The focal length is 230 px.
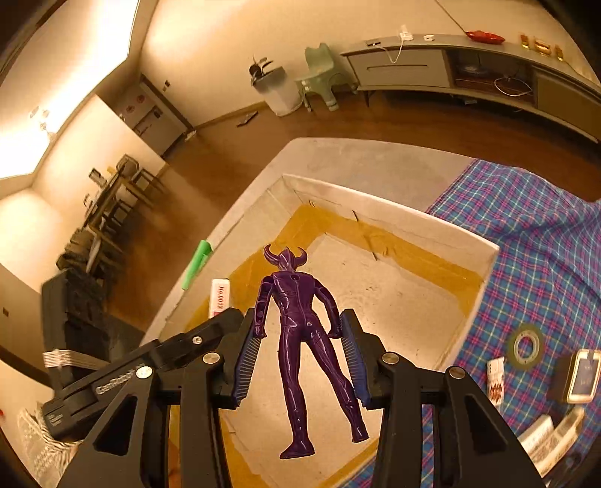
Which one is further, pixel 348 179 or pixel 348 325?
pixel 348 179

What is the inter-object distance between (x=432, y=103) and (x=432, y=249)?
1.503 metres

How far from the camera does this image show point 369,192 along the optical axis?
13.16 inches

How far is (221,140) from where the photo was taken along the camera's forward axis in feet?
8.174

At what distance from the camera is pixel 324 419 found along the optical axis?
7.84 inches

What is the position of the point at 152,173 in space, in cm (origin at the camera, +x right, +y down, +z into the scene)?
(-261.3, -143.4, 330.0)

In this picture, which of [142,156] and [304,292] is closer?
[304,292]

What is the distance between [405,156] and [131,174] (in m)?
3.900

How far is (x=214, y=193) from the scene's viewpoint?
1751mm

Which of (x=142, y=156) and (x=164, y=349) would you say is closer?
(x=164, y=349)

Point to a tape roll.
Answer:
(524, 345)

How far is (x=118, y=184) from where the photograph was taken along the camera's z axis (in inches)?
84.32

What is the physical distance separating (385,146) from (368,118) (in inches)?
45.59

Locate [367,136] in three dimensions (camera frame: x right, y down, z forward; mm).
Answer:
(383, -672, 1153)

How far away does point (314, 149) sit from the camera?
0.470m

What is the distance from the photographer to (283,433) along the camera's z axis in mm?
208

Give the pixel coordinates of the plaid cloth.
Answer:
(533,240)

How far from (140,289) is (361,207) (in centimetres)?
217.1

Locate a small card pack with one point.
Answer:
(496,379)

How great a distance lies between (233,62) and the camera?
183.9cm
